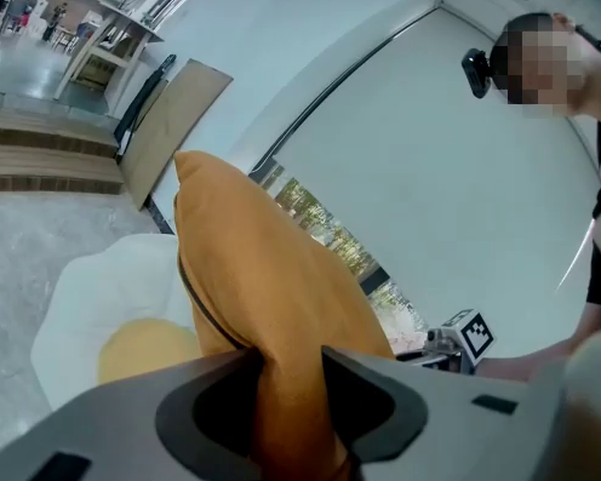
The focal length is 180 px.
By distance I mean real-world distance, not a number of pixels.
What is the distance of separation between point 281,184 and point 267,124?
18.26 inches

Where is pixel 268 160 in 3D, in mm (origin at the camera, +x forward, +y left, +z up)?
(1062, 190, 488)

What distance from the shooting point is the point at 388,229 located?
84.0cm

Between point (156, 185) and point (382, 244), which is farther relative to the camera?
point (156, 185)

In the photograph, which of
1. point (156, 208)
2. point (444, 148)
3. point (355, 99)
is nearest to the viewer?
point (444, 148)

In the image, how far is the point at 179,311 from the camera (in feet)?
1.632

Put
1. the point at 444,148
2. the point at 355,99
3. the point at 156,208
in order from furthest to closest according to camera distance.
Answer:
1. the point at 156,208
2. the point at 355,99
3. the point at 444,148

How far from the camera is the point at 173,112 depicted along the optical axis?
0.920 meters

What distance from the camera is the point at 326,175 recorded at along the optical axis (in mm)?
944

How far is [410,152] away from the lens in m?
0.795

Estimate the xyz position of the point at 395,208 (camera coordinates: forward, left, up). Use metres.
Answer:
(0.828, -0.455, 0.156)

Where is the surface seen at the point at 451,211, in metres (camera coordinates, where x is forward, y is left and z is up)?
(0.739, -0.716, 0.152)

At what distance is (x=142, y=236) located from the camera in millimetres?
479

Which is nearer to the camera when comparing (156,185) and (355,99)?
(355,99)

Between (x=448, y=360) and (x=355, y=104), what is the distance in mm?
1144

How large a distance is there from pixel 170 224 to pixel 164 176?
33.0 cm

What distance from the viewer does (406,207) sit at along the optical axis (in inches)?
31.91

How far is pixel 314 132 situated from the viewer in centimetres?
96.1

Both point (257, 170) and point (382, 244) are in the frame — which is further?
point (257, 170)

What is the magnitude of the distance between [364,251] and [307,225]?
40.6 centimetres

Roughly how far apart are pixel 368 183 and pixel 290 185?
564mm

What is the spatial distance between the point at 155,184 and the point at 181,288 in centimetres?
93.2

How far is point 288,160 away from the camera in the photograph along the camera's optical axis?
3.352ft
